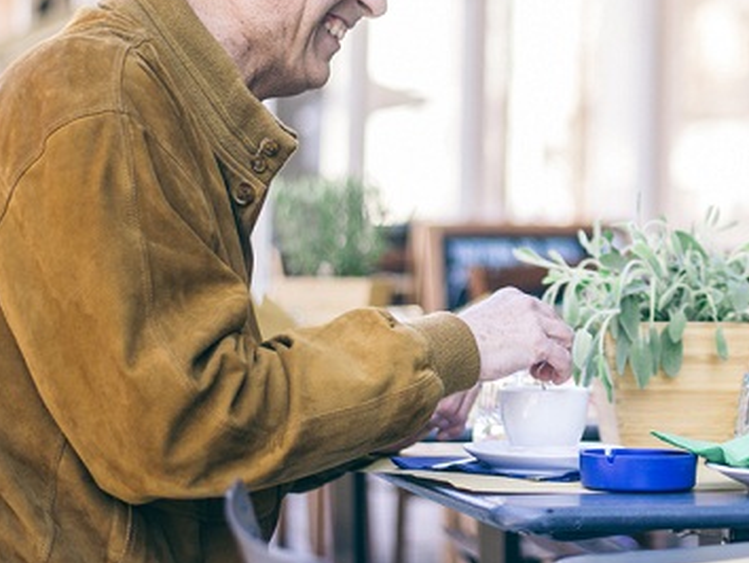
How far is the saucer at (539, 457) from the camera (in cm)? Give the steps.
Edges: (464, 448), (596, 445)
Actual span ≈ 14.8 cm
Span in pixels = √((596 − 464)² + (448 − 445)²) = 132 px
Focal length ≈ 1810 px
Depth = focal length × actual span ÷ span in pixels = 1810 × 14.8 ÷ 132 = 202.9 cm
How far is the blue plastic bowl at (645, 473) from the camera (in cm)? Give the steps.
Edges: (578, 469), (696, 473)
Actual span ≈ 11.9 cm
Span in pixels = √((696 − 578)² + (473 − 469)²) = 118 px
Depth = focal length × actual span ÷ span in pixels = 1810 × 11.9 ÷ 118 = 182.5 cm
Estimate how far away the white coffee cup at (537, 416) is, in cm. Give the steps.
Edges: (500, 416), (587, 416)
Actual span ≈ 10.1 cm
Span in pixels = 587 − 500 = 87 px
Depth = focal length × actual span ÷ span in pixels = 1810 × 10.1 ÷ 87 = 210.1 cm
